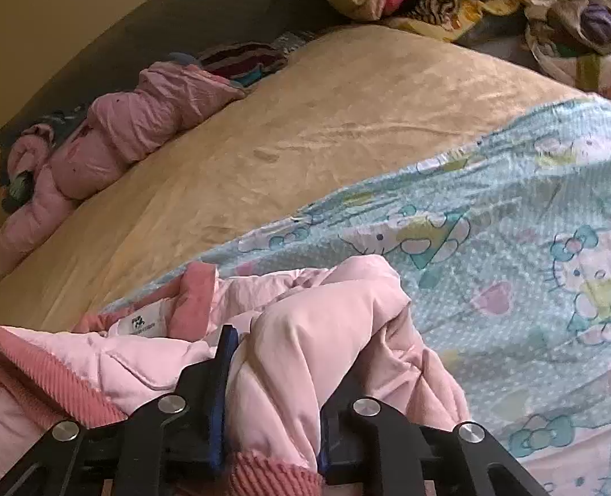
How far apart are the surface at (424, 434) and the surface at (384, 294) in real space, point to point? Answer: 5.4 cm.
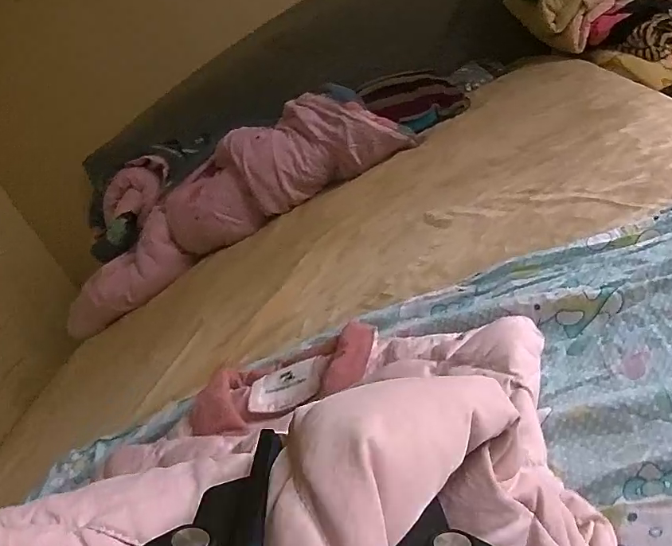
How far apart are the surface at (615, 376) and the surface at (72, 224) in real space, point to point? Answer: 290.2 cm.
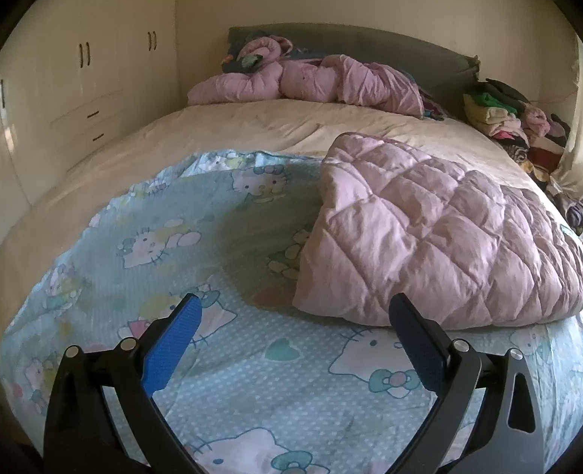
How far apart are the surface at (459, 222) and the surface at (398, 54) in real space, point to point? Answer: 187.5 cm.
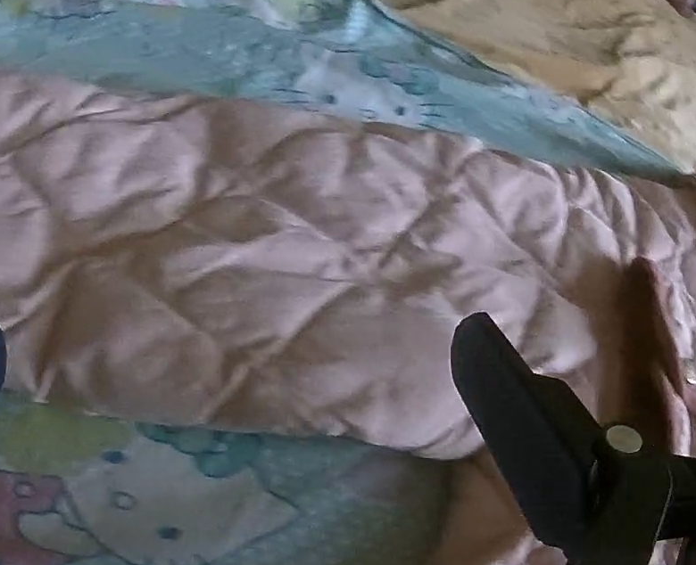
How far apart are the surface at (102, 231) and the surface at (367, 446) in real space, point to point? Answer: 14.3 cm.
